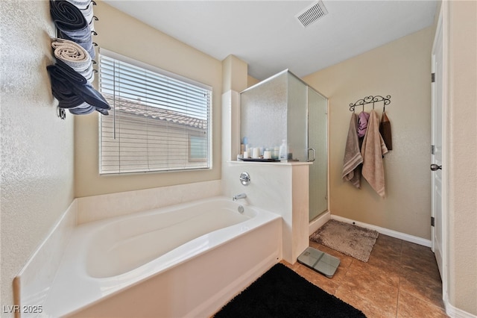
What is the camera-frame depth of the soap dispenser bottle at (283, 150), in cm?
173.1
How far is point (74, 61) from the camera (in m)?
0.833
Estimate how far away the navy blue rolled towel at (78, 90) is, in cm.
85.8
